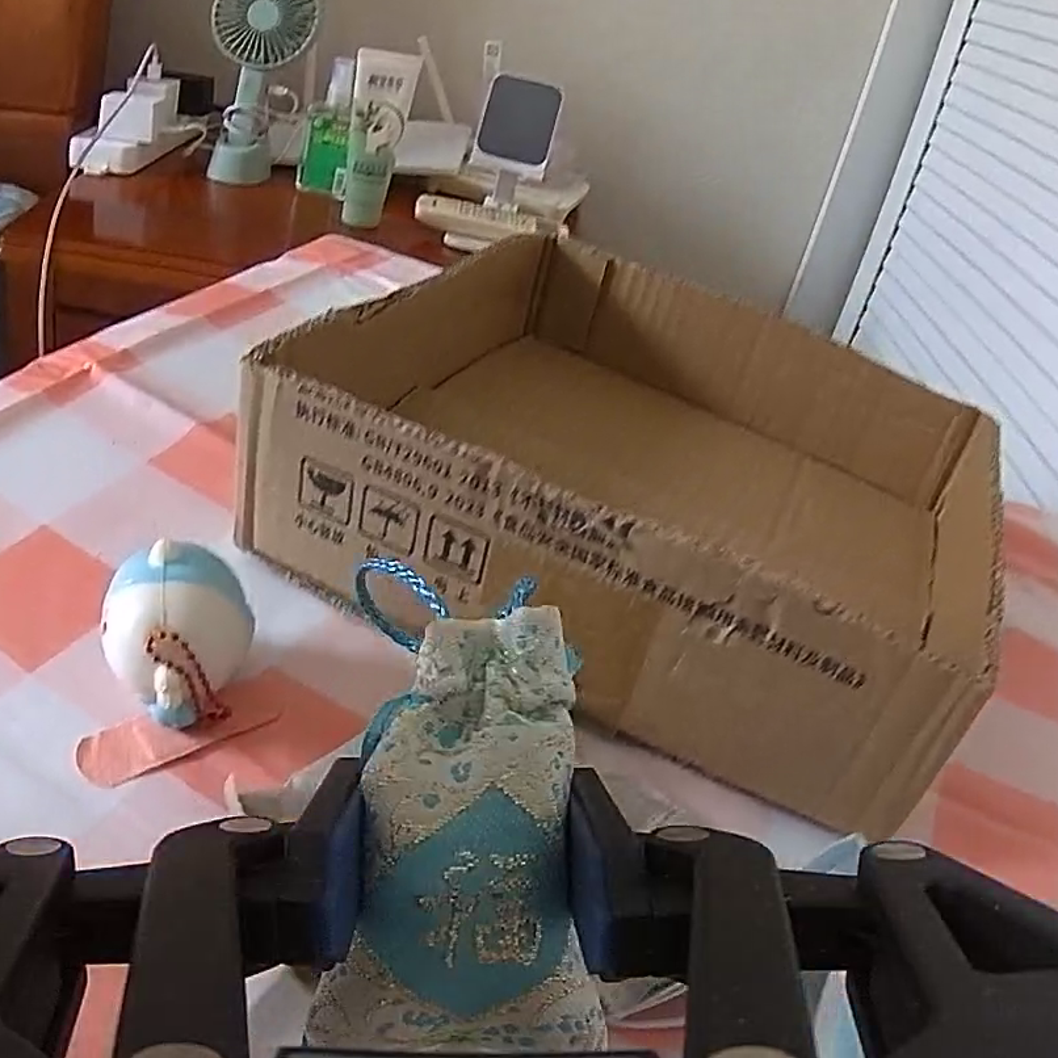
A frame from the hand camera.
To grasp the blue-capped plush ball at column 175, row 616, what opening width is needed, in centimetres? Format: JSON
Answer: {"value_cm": 4.4}
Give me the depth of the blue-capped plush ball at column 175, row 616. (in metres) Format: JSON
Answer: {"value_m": 0.259}
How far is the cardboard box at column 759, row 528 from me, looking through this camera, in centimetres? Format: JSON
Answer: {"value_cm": 40.9}
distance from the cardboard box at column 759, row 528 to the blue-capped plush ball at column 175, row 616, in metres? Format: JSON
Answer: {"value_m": 0.255}
